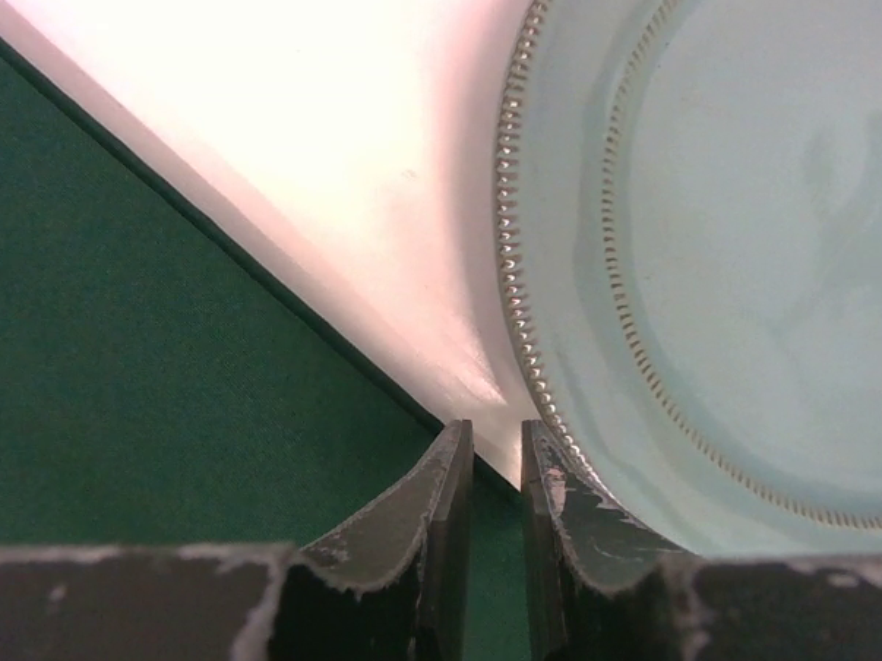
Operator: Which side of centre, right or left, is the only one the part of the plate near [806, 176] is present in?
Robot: right
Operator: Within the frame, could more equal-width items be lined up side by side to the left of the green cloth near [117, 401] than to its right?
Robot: no
